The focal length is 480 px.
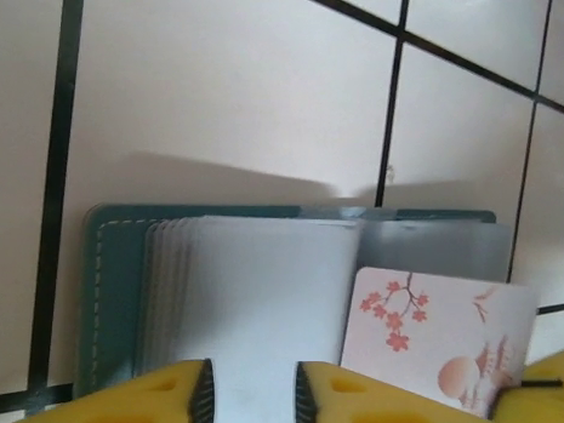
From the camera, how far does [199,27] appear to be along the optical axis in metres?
0.107

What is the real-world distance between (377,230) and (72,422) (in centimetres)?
9.5

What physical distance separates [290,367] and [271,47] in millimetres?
81

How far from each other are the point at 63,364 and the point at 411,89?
0.130 meters

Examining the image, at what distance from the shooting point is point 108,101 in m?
0.095

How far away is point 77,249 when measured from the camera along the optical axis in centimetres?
9.5

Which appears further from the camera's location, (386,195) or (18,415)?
(386,195)

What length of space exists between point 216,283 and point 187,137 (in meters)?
0.034

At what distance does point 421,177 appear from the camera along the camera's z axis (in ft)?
0.555

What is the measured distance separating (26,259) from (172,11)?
0.060 metres

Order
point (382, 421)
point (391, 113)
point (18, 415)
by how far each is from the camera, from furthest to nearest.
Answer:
point (391, 113) → point (18, 415) → point (382, 421)

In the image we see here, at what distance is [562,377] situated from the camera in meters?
0.146

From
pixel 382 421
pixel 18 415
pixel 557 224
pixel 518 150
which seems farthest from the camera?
pixel 557 224

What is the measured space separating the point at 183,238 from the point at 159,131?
0.025 m

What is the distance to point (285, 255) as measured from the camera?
0.114 m

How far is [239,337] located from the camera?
10.7 centimetres

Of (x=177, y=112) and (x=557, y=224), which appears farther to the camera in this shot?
(x=557, y=224)

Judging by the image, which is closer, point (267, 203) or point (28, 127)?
point (28, 127)

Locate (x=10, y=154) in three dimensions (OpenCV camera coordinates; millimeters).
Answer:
(-50, -11, 85)

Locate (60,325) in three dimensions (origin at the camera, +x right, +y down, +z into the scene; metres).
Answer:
(-0.045, 0.023, 0.095)

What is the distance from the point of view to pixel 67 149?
0.091 meters

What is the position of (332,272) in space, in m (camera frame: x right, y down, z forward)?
(0.013, 0.016, 0.125)

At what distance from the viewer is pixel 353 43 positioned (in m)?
0.140
